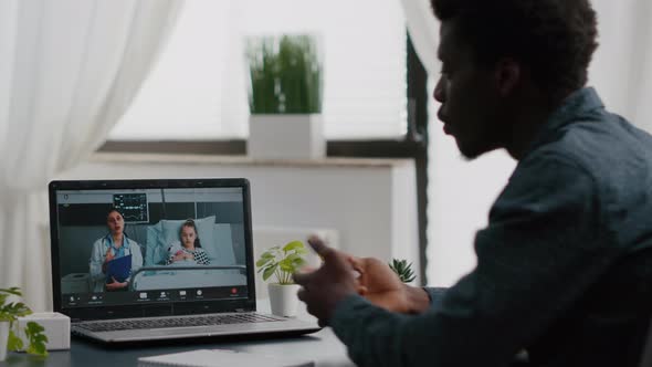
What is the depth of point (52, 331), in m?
2.414
